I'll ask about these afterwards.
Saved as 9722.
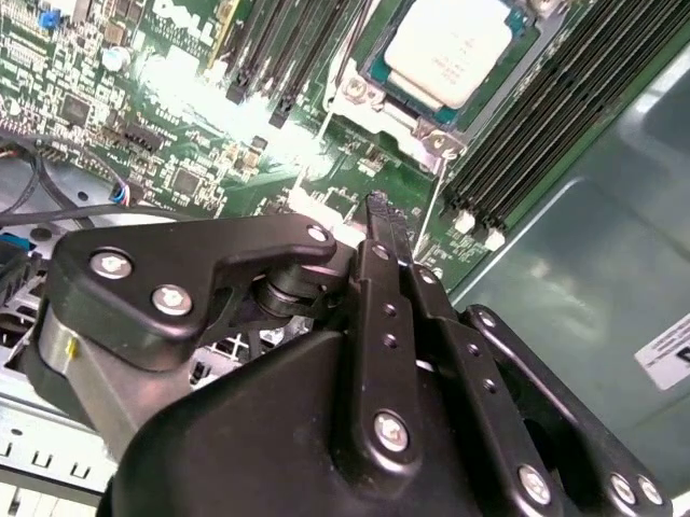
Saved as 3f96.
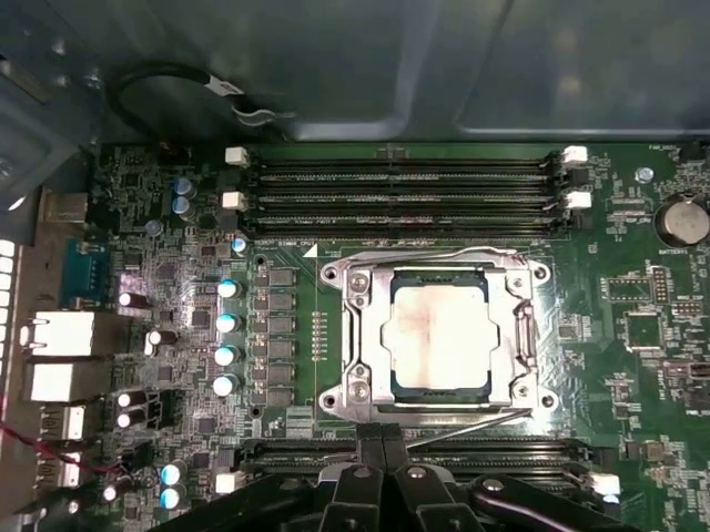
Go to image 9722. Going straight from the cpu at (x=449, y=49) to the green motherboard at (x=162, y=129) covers 14 cm.
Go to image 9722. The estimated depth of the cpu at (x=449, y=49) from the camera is 18 cm.
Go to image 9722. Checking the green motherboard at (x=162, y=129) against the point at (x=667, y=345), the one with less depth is the point at (x=667, y=345).
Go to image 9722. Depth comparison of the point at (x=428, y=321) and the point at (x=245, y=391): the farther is the point at (x=428, y=321).
